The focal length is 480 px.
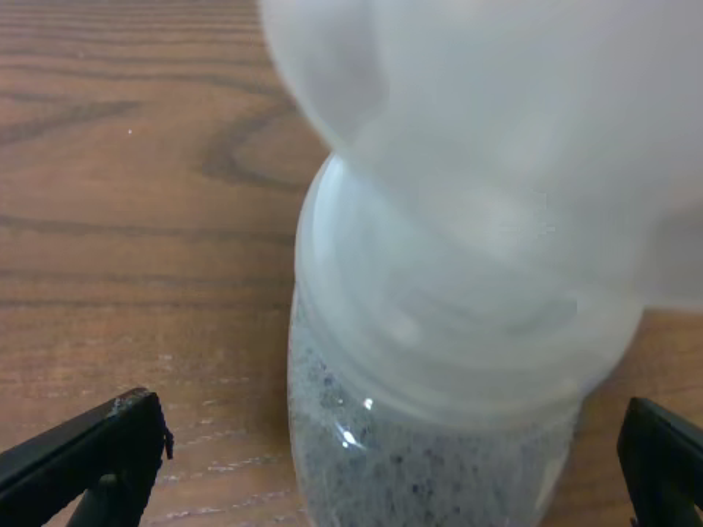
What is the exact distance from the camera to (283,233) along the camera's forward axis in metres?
0.19

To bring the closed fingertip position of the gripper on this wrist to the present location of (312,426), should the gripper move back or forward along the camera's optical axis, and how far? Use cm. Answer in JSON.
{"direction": "forward", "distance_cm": 6.8}

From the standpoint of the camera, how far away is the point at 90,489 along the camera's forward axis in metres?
0.08

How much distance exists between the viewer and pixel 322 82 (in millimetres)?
217

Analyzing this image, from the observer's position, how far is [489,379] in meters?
0.17

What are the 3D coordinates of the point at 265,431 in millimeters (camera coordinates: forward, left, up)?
(164, 29, -57)

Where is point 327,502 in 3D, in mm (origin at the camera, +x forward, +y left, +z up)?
(155, 8, -78)

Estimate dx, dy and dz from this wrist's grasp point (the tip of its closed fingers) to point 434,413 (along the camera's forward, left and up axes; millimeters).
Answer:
(68, -22, -18)

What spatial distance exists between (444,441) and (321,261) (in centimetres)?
7.9

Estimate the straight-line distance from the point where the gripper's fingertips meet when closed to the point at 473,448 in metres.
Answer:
0.08

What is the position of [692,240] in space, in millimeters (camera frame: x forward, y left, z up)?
(191, -145, 10)

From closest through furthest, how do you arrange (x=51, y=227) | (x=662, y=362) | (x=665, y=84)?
(x=662, y=362) → (x=51, y=227) → (x=665, y=84)

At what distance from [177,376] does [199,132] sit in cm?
10.3

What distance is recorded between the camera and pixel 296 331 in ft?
0.57

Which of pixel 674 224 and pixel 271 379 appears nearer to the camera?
pixel 271 379

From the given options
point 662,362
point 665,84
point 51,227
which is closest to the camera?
point 662,362

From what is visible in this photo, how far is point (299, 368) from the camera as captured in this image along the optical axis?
0.17m

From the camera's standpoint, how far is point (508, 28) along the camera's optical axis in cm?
21.8

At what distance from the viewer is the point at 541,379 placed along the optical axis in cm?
16.8

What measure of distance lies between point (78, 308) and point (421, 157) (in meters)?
0.14

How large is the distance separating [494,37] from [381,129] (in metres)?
0.07

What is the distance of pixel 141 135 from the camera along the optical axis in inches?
8.15

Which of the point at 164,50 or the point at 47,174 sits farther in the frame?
the point at 164,50

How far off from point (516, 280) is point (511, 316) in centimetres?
1.5

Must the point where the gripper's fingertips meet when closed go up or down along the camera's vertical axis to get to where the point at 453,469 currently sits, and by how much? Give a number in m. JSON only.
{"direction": "down", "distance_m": 0.034}

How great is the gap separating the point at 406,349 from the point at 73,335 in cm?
11.9

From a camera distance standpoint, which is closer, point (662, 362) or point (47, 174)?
point (662, 362)
